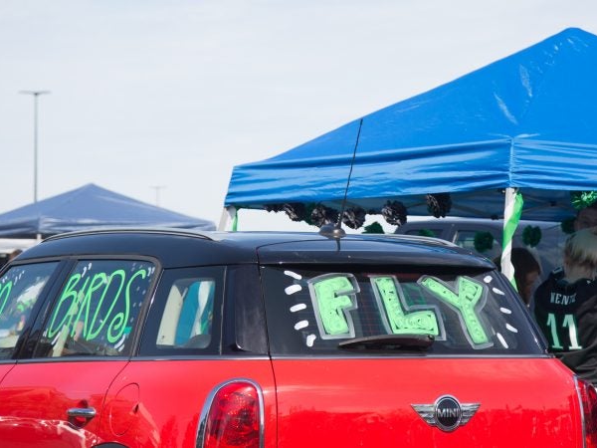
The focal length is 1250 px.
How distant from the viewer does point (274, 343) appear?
13.6ft

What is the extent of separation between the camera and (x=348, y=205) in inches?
468

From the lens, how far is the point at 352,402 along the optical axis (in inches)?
161

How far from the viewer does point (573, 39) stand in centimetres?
1016

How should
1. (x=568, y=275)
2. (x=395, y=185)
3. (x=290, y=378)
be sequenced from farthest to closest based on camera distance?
(x=395, y=185) > (x=568, y=275) > (x=290, y=378)

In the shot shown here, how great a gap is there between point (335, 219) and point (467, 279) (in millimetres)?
7066

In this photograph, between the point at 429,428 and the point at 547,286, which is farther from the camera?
the point at 547,286

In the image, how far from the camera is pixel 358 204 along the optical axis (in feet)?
38.7

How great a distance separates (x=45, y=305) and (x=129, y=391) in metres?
1.08

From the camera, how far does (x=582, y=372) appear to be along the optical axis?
7.51 m

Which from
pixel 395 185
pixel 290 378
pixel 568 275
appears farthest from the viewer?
pixel 395 185

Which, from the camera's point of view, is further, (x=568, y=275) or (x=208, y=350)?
(x=568, y=275)

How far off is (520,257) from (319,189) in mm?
1651

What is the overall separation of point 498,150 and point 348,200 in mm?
2584

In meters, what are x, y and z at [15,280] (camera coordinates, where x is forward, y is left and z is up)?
(5.79, 1.31, -0.26)

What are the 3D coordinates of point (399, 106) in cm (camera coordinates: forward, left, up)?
(1072, -86, 101)

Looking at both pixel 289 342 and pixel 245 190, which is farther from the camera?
pixel 245 190

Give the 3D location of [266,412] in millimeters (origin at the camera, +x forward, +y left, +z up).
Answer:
(3960, 102, -596)

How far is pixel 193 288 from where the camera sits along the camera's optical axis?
451 centimetres

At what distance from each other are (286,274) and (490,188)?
4239 millimetres

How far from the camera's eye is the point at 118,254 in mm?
5004

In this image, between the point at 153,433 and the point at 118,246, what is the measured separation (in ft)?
3.59

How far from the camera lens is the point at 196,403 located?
159 inches
